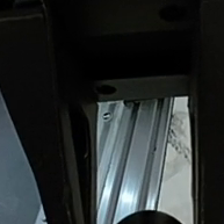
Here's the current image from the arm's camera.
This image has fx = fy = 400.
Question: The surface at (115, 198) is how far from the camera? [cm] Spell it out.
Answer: thirty-eight centimetres

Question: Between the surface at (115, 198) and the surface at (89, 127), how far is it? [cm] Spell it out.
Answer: twenty-five centimetres

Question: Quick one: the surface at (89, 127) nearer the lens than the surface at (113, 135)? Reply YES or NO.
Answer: YES

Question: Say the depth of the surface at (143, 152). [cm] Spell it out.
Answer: forty-one centimetres

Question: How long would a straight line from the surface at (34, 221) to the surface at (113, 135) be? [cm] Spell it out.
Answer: thirteen centimetres

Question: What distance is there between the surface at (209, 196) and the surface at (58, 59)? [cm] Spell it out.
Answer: five centimetres

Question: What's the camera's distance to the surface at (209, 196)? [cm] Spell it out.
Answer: ten centimetres

